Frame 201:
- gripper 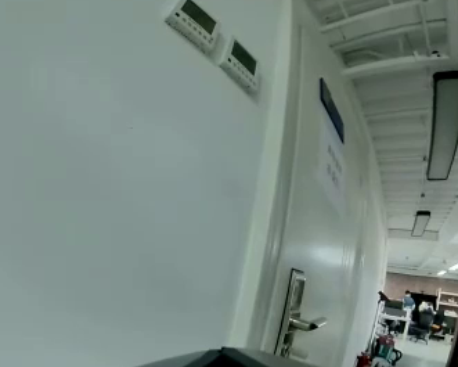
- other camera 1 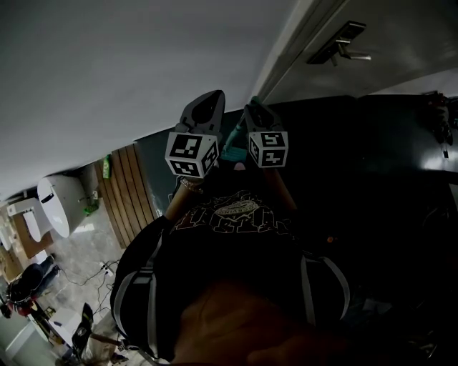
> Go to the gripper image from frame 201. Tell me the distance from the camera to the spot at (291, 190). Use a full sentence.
The camera sees the spot at (291, 190) at a depth of 18.4 inches.
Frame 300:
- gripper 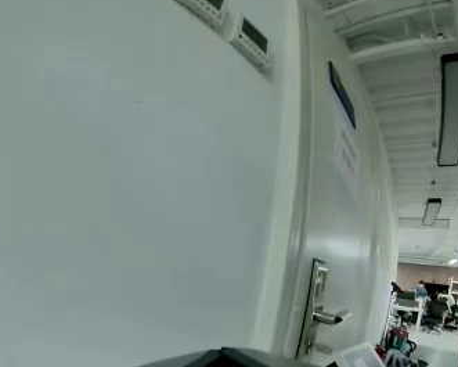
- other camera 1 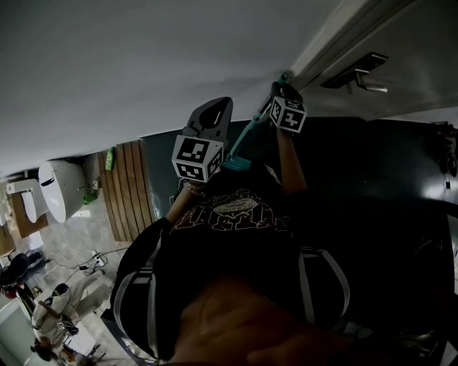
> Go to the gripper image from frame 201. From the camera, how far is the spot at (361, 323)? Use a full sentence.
The z-distance from the camera to the spot at (361, 323) is 55.4 inches.
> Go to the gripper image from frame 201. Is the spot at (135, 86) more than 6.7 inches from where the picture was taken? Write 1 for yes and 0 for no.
1
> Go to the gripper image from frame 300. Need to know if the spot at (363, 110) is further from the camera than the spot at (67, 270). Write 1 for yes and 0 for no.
1
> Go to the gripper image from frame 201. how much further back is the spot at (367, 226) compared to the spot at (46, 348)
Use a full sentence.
The spot at (367, 226) is farther from the camera than the spot at (46, 348) by 47.3 inches.
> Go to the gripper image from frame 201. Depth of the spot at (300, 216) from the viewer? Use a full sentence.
The spot at (300, 216) has a depth from the camera of 19.5 inches.
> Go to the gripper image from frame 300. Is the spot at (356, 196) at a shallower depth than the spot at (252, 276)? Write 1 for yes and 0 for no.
0
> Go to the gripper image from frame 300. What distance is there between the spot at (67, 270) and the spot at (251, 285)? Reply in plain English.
Straight-line distance, the spot at (67, 270) to the spot at (251, 285): 9.0 inches.
